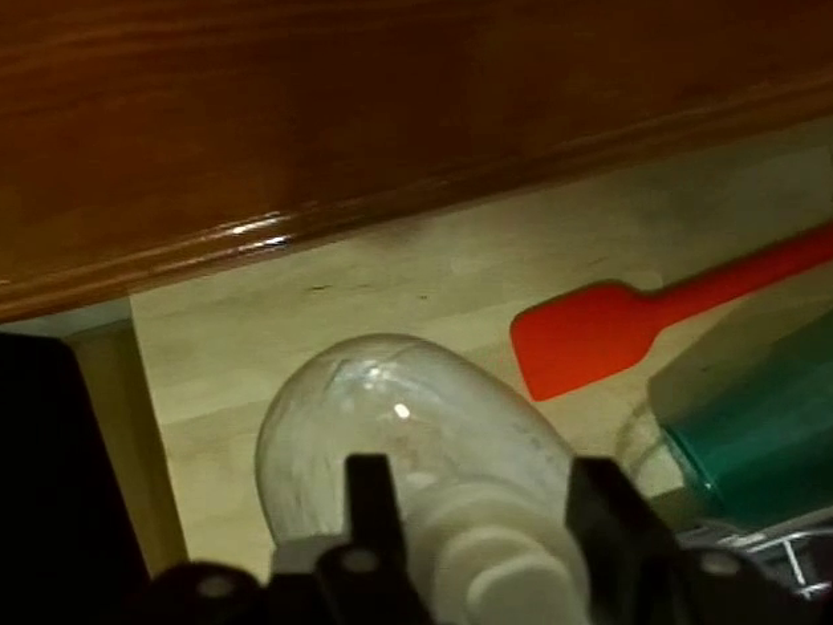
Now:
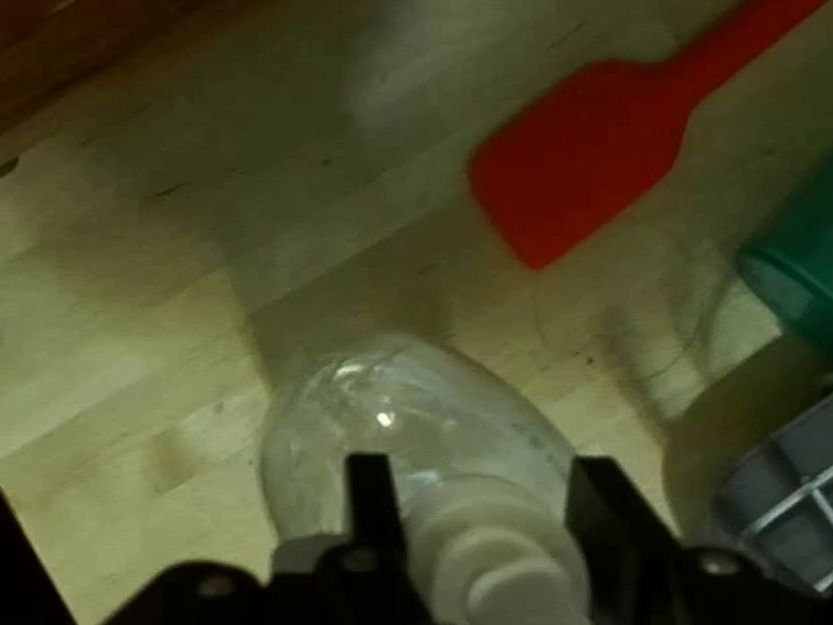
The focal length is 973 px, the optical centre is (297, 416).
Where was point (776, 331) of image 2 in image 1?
[680, 483]
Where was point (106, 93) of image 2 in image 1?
[314, 247]
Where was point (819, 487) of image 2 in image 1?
hidden
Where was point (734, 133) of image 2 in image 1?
[685, 351]
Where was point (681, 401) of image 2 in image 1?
hidden
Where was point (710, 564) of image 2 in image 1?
on the gripper
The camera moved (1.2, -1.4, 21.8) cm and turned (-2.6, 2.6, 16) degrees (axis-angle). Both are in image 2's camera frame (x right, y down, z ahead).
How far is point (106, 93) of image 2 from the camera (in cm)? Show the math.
In image 1: (314, 247)
Lens distortion: small
With the camera's turn undone = (314, 247) rotated by (2.6, -2.6, -16) degrees = (216, 209)
Parallax in y = 209 − 93 = 116 px
Pixels from centre = 209 − 416 = -207 px
Depth = (focal length × move down − pixels from centre × move ahead) / parallax = (973 × (-1.4) − (-207) × 21.8) / 116 = (-1362.2 − (-4512.6)) / 116 = 3150.4 / 116 = 27.2 cm
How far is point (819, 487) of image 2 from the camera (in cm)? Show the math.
In image 1: hidden, so can't triangulate
Depth by eye ≈ 35.8 cm
